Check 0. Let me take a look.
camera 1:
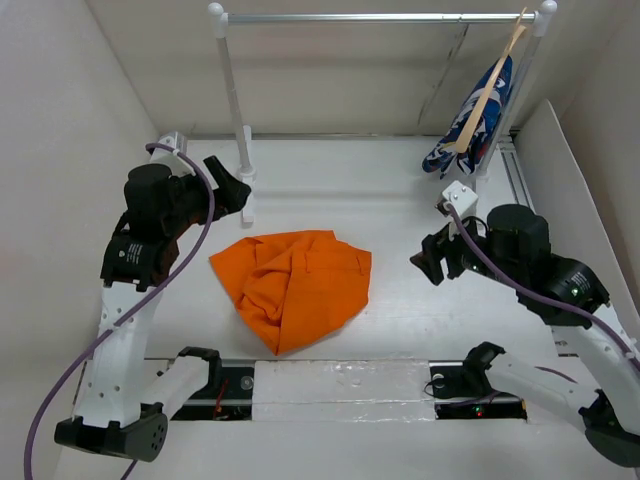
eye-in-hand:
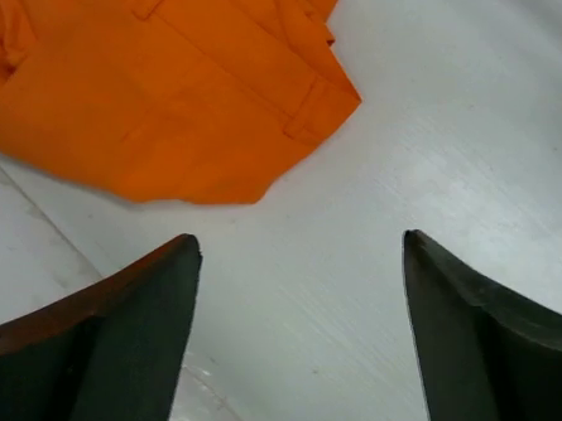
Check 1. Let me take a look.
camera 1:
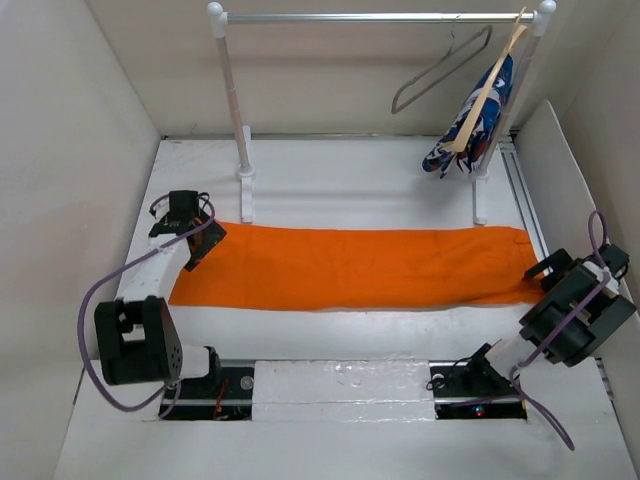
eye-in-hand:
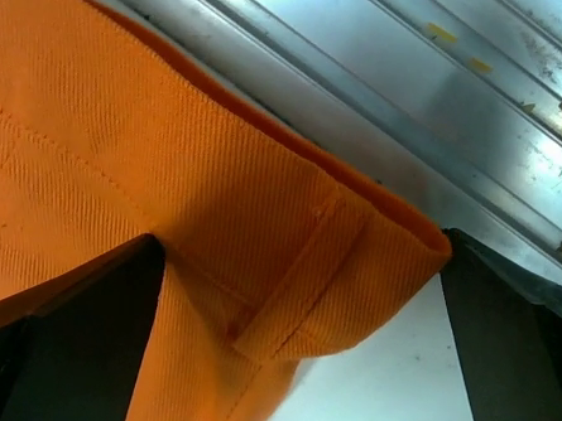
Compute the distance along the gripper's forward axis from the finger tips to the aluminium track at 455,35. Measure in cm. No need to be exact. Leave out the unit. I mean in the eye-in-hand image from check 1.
3
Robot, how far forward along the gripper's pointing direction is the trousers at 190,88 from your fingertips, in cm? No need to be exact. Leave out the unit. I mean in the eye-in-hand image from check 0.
22
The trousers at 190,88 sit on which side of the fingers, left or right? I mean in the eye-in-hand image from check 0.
left
